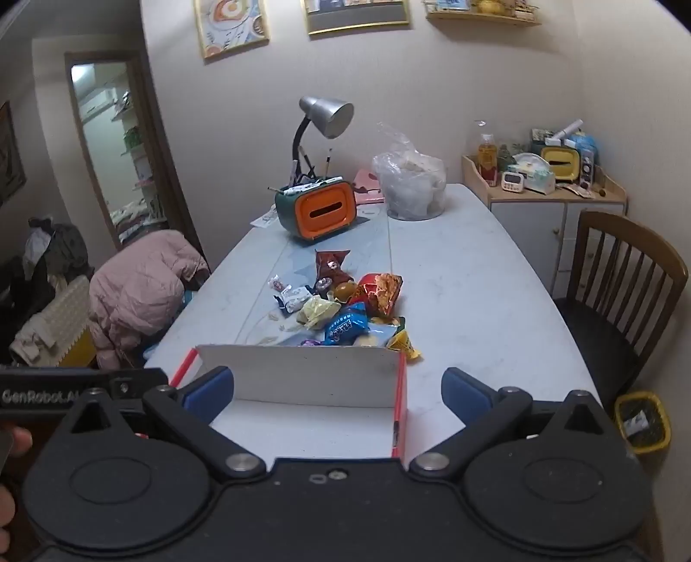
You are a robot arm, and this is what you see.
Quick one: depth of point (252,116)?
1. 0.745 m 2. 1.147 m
2.
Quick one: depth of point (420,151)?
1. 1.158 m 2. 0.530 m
1.
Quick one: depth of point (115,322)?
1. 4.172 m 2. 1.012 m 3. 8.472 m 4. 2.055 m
2.
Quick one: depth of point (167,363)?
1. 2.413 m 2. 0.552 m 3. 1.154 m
2.
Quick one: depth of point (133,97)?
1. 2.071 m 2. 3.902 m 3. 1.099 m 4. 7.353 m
1.
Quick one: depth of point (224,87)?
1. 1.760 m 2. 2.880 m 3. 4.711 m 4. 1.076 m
4.
